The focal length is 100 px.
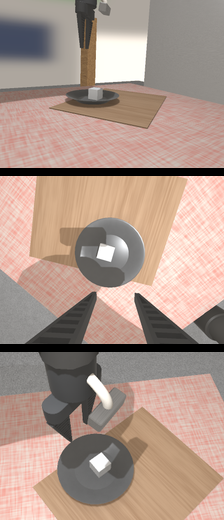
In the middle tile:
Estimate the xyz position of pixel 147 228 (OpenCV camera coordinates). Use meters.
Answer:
(0.091, -0.080, 0.257)

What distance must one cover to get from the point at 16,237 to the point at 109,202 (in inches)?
10.55

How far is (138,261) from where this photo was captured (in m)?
0.257

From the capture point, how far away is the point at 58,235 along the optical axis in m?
0.268

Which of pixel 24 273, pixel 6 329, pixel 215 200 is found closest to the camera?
pixel 215 200

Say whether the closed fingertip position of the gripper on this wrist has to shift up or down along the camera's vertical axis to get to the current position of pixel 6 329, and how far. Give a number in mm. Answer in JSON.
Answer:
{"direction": "down", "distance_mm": 826}

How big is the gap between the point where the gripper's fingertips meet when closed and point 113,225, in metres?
0.182

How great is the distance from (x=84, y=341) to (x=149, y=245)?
1.506 metres

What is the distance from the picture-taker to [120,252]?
26.6cm

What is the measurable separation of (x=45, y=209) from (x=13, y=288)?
1.395 metres

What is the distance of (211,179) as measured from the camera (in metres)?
0.236

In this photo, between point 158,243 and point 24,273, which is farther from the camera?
point 24,273

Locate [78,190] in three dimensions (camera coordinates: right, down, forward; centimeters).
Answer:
(-8.2, -17.0, 24.7)

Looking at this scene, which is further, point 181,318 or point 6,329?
point 6,329

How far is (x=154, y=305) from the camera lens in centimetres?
29.7

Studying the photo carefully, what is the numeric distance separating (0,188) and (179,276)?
52.1cm

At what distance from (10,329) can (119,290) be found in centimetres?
179.3

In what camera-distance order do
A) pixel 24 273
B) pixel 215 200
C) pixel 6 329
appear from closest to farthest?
pixel 215 200 < pixel 24 273 < pixel 6 329

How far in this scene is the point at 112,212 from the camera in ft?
0.830

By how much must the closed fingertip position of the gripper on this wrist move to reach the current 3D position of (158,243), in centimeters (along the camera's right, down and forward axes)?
(11.8, -8.3, 15.2)

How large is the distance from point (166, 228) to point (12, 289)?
1622mm

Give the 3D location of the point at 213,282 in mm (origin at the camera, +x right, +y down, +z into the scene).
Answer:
(280, 64, 279)

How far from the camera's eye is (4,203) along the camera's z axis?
0.260 meters

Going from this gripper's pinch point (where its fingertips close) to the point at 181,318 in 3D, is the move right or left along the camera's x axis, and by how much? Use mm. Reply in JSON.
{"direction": "right", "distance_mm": 203}

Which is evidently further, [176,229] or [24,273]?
[24,273]

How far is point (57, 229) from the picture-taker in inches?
10.44

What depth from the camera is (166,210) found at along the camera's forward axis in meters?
0.248
